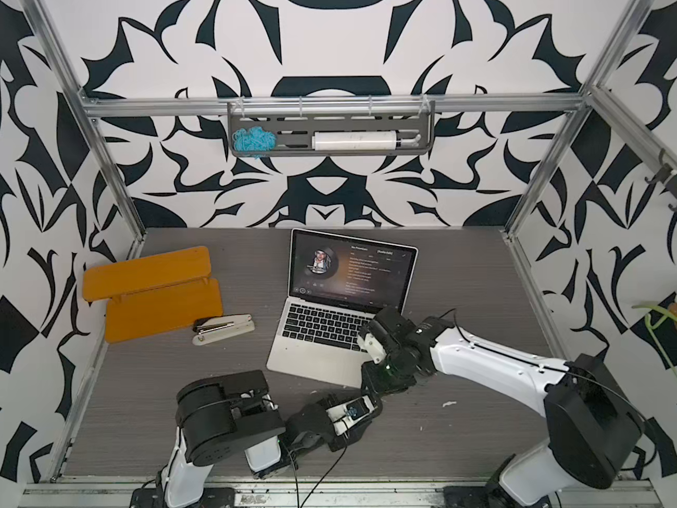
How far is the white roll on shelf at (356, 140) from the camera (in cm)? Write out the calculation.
Endpoints: (312, 140), (401, 140)
Physical size ~ 20.5 cm
Apparent size = 401 - 312 = 89 px
Focal length ~ 390 px
Distance = focal length * physical size / apparent size = 390 * 20.5 / 89 = 89.8 cm
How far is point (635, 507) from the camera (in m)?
0.77
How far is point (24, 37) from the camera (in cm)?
77.2
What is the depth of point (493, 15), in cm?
81.6
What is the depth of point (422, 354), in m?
0.62
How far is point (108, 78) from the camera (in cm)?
90.4
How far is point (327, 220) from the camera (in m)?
1.24
